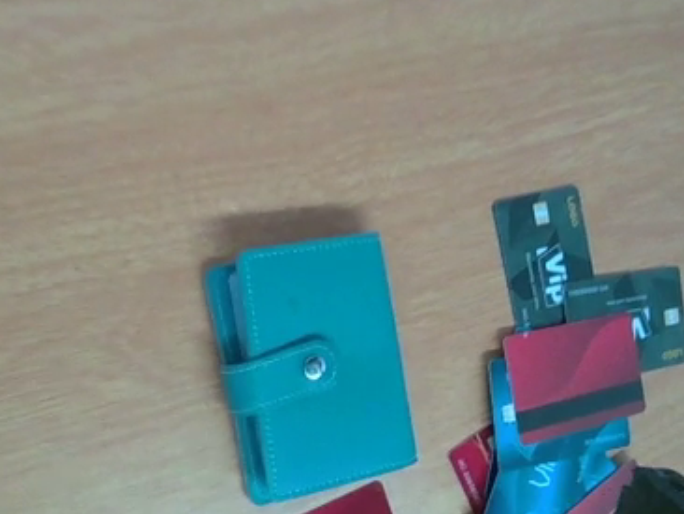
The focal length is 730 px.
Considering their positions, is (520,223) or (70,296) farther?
(520,223)

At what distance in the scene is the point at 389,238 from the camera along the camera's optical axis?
346mm

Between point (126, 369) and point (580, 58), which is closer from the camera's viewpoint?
point (126, 369)

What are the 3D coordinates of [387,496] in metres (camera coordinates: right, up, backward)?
(0.021, -0.110, -0.341)

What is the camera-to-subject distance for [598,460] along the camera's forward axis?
1.272 ft

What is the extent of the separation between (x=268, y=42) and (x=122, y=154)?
84 mm

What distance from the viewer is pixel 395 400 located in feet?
1.064

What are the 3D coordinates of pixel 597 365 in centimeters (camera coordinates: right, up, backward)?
(13.0, -5.6, -39.1)

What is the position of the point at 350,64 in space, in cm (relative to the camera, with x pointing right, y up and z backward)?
(0.3, 8.9, -34.1)

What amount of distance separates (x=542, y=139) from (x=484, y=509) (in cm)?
18.8

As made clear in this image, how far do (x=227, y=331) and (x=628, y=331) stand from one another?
0.731ft

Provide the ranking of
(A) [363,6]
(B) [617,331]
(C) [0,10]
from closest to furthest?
(C) [0,10] < (A) [363,6] < (B) [617,331]

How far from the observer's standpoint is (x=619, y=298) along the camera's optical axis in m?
0.404

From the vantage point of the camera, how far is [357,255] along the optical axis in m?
0.319

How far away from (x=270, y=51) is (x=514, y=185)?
142 millimetres

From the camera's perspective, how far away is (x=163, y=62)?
0.302 meters

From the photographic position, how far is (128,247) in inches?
11.56

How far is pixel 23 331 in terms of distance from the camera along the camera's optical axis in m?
0.275

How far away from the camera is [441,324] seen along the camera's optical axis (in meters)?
0.357

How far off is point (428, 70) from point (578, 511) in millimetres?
231

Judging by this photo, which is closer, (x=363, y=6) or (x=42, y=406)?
(x=42, y=406)

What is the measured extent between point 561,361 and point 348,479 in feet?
0.440

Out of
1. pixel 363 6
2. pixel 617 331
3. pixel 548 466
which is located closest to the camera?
pixel 363 6
